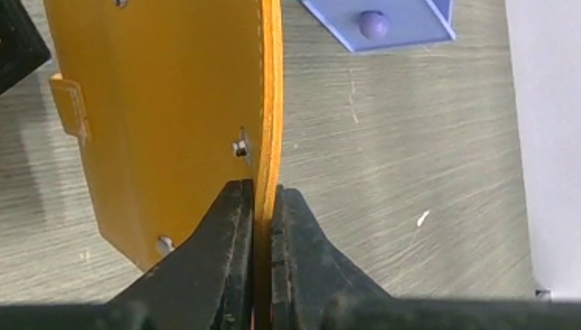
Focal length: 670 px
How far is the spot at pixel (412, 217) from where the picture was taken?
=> Estimated at 21.3 inches.
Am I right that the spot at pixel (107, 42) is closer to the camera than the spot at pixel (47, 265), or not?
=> Yes
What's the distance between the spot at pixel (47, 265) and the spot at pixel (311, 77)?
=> Roughly 8.7 inches in a straight line.
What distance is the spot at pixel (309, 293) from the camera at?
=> 3.4 inches.
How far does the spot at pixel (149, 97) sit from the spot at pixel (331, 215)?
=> That's roughly 11.4 inches.
